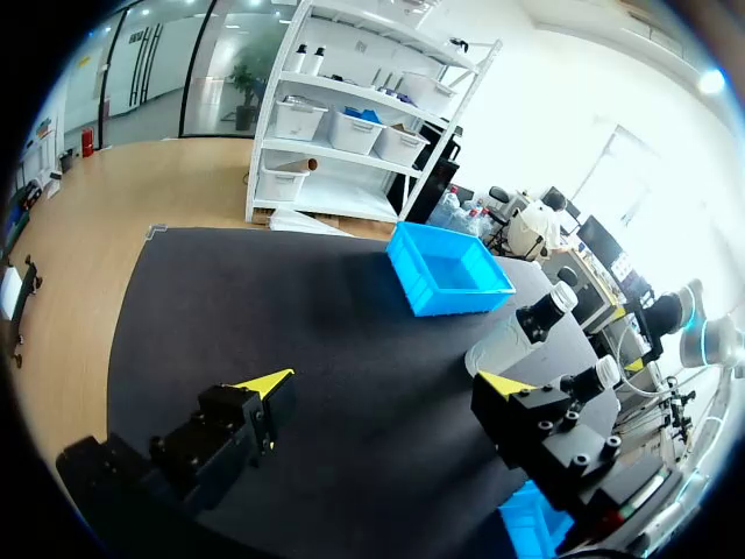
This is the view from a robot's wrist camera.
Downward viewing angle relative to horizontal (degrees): 42
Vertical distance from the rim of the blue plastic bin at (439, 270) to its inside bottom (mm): 67
